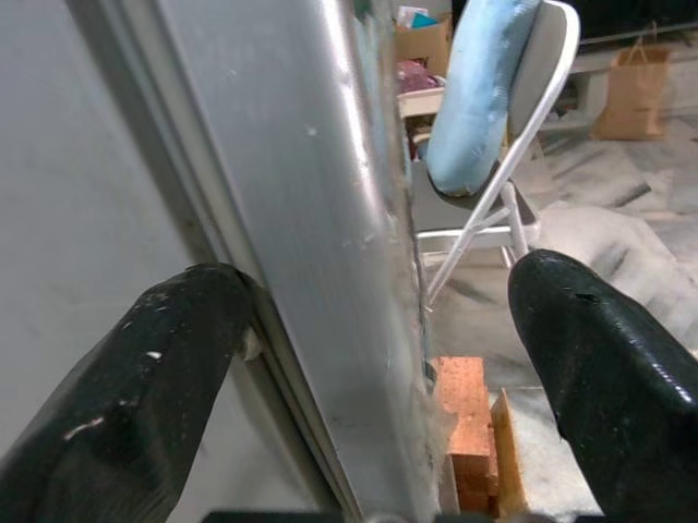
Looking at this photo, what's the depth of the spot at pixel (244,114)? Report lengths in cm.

7.5

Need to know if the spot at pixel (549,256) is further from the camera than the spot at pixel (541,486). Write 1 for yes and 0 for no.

0

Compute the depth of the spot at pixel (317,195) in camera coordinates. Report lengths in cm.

8.2

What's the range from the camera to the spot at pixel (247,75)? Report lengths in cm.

7.2

